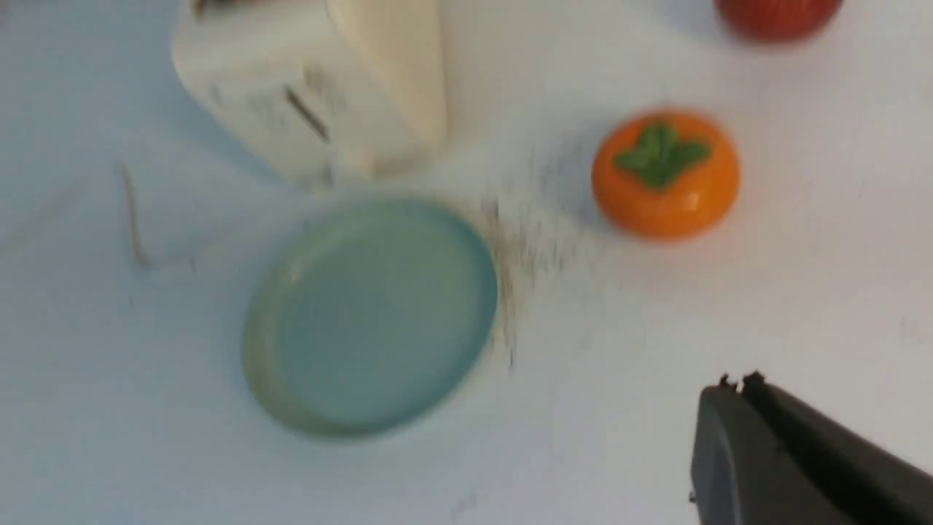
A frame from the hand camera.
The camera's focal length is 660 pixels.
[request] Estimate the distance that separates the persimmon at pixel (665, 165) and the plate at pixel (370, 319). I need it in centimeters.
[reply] Best guess: 21.5 centimetres.
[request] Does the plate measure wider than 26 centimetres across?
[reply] No.
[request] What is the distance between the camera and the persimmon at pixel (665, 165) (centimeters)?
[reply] Looks like 38.9 centimetres.
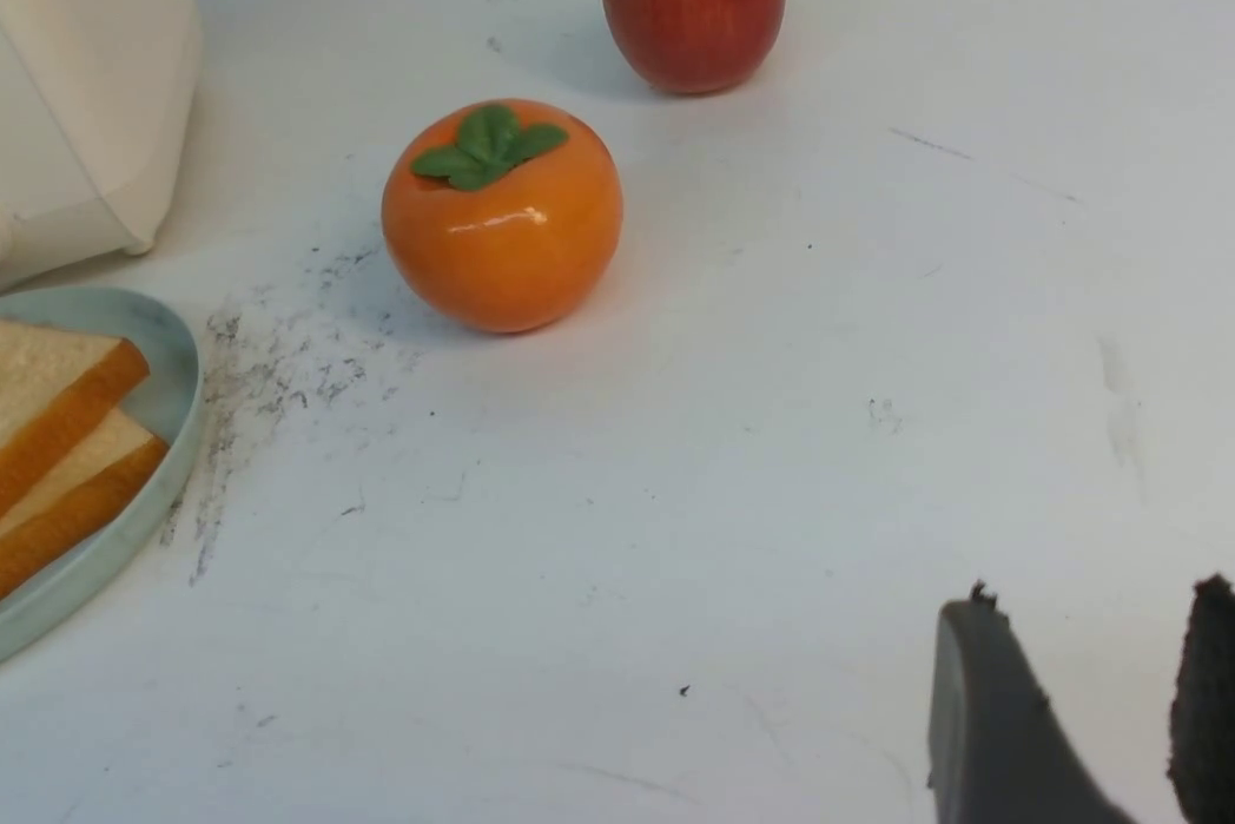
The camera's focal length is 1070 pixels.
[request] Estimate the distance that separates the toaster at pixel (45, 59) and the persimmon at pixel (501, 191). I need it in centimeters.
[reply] Best guess: 18.8 centimetres.
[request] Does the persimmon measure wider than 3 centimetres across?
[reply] Yes.
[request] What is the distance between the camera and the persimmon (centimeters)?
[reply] Looks like 35.2 centimetres.
